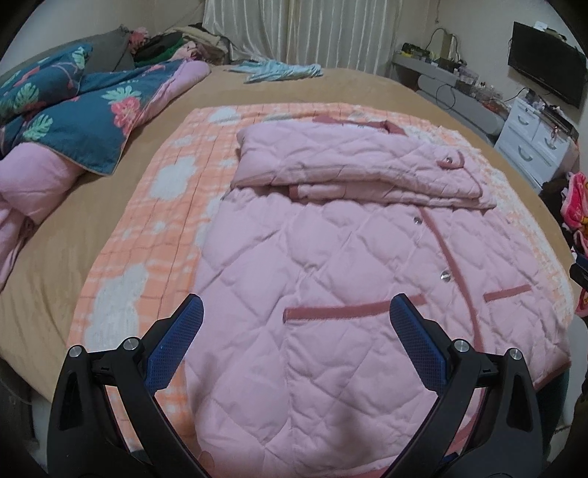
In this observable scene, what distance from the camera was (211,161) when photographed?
0.410 m

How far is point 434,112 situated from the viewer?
827 mm

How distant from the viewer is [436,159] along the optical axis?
355 millimetres

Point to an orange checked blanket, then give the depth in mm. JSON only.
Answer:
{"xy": [146, 236], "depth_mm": 275}

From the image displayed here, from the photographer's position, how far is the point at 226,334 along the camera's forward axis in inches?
6.39

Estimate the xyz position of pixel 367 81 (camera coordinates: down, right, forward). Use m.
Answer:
(-0.935, 0.440, 1.073)

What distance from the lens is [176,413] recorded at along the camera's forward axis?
0.139 m

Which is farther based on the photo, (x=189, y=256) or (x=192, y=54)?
(x=192, y=54)

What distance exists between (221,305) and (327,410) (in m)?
0.124

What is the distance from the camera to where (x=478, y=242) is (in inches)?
10.45

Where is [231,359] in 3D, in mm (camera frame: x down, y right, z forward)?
(90, -47, 149)

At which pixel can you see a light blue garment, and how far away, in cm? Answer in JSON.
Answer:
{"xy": [280, 69], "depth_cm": 92.2}

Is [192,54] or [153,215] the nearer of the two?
[153,215]

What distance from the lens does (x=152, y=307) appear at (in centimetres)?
20.7

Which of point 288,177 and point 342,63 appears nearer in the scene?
point 288,177

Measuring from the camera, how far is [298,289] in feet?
0.680

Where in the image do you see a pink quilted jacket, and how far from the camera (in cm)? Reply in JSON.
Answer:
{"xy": [332, 258], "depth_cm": 23.2}

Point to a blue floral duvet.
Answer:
[65,117]

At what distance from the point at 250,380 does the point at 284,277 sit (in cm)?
10.0

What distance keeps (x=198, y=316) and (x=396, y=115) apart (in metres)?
0.779

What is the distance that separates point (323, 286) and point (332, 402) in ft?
0.353
